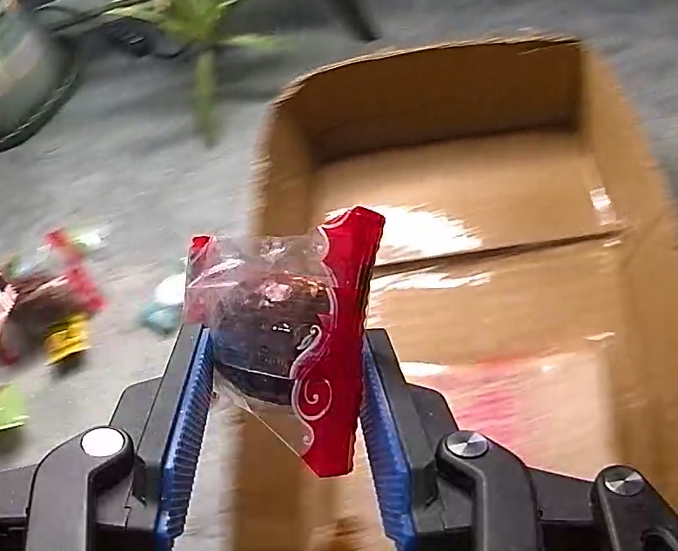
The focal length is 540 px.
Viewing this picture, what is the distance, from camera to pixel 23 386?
0.286m

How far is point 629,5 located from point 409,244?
10.33 inches

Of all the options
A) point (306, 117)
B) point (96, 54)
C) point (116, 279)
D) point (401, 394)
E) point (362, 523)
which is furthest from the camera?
point (96, 54)

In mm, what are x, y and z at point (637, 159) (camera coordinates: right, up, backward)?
(133, 46, -207)

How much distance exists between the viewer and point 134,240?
320mm

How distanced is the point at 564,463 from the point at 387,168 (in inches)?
7.28

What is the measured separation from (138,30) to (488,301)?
1.288 ft

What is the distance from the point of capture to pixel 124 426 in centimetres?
8.6

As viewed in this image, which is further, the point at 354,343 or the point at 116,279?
the point at 116,279

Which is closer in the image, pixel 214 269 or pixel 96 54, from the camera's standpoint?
pixel 214 269

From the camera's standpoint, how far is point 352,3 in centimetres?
34.0

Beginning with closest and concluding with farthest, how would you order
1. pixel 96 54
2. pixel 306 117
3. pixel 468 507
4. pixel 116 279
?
pixel 468 507 → pixel 306 117 → pixel 116 279 → pixel 96 54

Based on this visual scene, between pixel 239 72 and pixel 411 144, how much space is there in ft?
0.517

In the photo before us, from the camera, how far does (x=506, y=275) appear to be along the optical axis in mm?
253

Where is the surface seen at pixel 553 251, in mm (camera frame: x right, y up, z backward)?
(107, 10, -252)

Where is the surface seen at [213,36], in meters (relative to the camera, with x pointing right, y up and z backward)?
(-0.082, 0.159, -0.326)

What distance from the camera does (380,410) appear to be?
0.095 metres

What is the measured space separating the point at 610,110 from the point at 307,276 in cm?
19.4

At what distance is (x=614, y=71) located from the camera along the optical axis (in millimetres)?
298

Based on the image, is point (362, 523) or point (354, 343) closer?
point (354, 343)

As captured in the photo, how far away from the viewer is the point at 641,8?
319mm

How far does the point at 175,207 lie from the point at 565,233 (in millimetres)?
230

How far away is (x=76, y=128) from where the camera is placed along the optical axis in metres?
0.394
